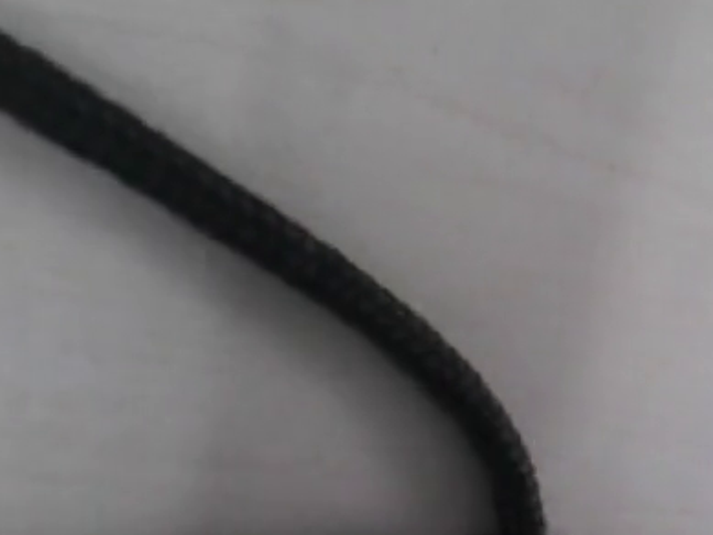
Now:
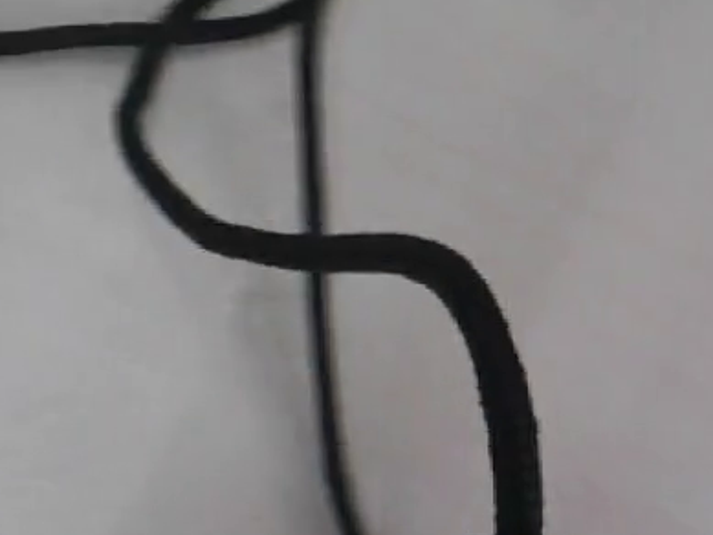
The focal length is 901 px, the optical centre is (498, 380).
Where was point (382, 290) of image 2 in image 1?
out of view
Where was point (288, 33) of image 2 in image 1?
out of view
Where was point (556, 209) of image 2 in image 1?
out of view
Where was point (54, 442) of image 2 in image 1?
out of view
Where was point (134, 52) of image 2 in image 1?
out of view
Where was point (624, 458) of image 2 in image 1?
out of view
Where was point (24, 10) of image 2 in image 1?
out of view
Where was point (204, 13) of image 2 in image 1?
out of view
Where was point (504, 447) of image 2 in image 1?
moved
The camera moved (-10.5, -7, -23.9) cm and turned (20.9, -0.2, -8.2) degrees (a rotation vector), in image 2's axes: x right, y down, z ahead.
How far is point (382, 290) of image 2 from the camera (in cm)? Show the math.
Match in image 1: out of view, so can't triangulate
Estimated depth: about 30.1 cm
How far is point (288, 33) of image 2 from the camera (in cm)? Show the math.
Match in image 1: out of view, so can't triangulate
Estimated depth: about 29.7 cm
